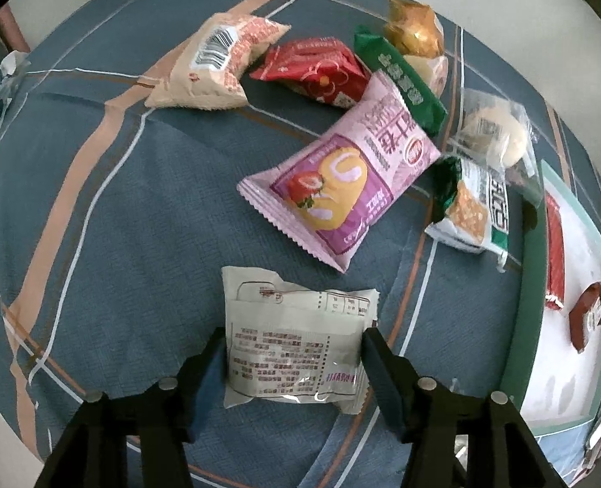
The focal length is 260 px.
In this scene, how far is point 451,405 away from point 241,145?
0.556 feet

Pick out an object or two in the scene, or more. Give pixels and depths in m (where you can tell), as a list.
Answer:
- red bag (313, 72): 0.148 m
- pink strawberry roll bag (345, 186)
- beige bag (215, 68): 0.134 m
- green bar (403, 81): 0.158 m
- white snack packet (296, 340): 0.098 m
- clear-wrapped bun (495, 132)

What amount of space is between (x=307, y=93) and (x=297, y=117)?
23mm

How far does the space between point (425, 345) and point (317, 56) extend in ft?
0.669

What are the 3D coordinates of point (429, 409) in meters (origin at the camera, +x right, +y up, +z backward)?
(0.038, -0.046, -0.058)

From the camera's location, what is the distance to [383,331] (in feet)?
0.472

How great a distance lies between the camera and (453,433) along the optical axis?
47 mm

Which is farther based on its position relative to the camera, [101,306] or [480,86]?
[480,86]

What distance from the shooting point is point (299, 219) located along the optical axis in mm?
133

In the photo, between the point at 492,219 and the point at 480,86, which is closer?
the point at 492,219

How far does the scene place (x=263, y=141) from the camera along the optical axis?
0.524 ft

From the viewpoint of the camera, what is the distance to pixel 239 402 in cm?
9.4

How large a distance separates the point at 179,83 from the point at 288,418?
221 millimetres

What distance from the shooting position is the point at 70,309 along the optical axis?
0.117 m

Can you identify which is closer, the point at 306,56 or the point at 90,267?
the point at 90,267

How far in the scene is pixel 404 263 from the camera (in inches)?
6.14

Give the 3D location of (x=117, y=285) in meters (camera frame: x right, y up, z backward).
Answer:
(-0.109, -0.023, -0.128)

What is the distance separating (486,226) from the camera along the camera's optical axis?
0.477 feet
